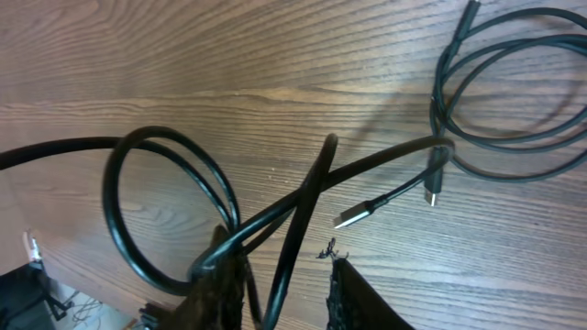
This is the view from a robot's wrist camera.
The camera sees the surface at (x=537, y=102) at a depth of 20.0cm.
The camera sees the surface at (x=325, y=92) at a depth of 26.7cm.
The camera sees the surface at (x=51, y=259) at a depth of 70.2cm.
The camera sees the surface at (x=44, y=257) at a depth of 71.8cm.
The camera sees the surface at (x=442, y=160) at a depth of 23.1cm.
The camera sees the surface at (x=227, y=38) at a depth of 29.8cm.
